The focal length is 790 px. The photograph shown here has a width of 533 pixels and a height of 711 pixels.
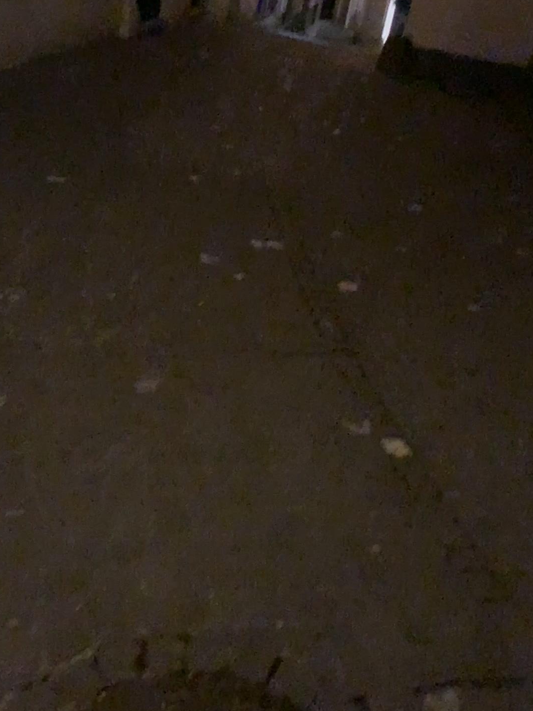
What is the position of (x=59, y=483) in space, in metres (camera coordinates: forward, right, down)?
(2.27, -0.60, 0.37)

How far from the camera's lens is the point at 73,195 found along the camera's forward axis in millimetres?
4553

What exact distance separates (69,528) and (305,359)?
4.72 ft

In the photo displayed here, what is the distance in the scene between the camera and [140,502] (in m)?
2.25

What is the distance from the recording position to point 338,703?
5.62 feet

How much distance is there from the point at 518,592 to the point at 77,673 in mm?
1211

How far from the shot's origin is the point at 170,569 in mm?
2015

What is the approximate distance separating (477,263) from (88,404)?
109 inches

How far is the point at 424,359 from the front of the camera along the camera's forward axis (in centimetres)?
343

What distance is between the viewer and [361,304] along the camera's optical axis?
3.91 metres

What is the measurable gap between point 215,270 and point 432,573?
2.20 meters

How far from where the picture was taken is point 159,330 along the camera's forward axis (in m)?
3.29

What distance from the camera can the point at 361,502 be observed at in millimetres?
2432

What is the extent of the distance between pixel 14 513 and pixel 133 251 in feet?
6.95

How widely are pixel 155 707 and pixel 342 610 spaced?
1.86 feet

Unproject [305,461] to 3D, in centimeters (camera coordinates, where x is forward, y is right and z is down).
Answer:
(259, 13, 35)

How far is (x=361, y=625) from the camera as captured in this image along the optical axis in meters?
1.95

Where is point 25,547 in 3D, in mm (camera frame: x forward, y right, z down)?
(1998, -616, 489)
